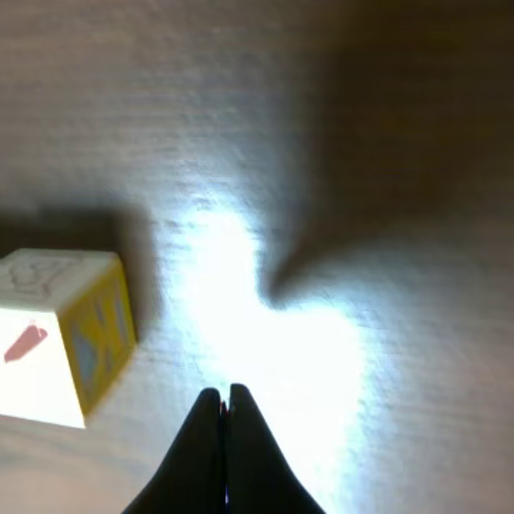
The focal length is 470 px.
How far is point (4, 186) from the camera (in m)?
0.118
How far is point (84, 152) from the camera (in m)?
0.108
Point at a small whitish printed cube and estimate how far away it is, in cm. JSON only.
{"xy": [40, 327], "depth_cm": 9.7}
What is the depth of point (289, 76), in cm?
8.9
